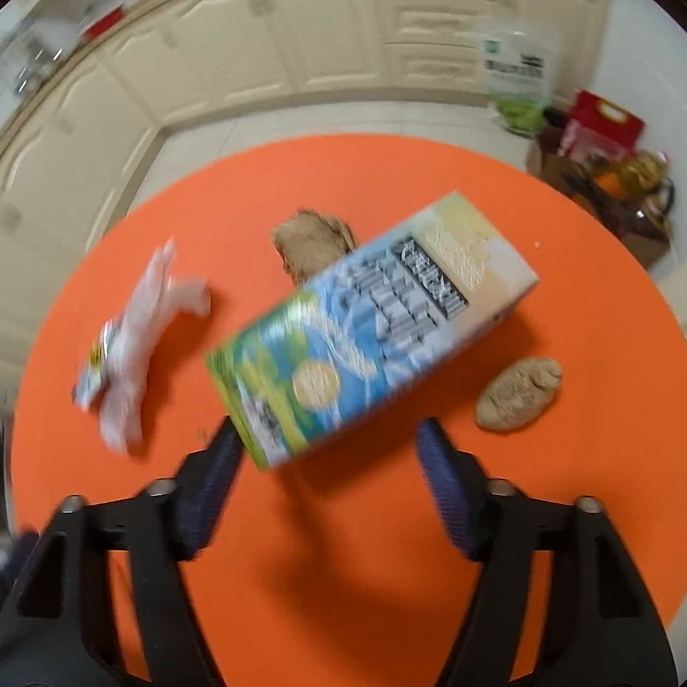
the carton at (369, 328) depth value: 0.097 metres
the orange table at (332, 582) depth value: 0.111 metres
Euclidean the orange table at (332, 582)–the carton at (369, 328): 0.107 metres
the carton at (369, 328)_width: 0.045 metres
